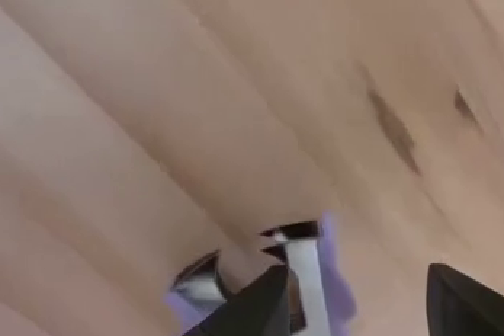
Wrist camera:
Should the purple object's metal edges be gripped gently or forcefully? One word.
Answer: Gently
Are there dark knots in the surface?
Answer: Yes, dark knots are visible at the upper right.
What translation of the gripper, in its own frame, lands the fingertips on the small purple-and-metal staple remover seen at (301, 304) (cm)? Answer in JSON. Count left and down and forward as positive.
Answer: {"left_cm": 1.5, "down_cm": 0.8, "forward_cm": 0.3}
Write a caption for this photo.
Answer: Black gripper fingers hover near a small purple-and-metal object on a wooden surface.
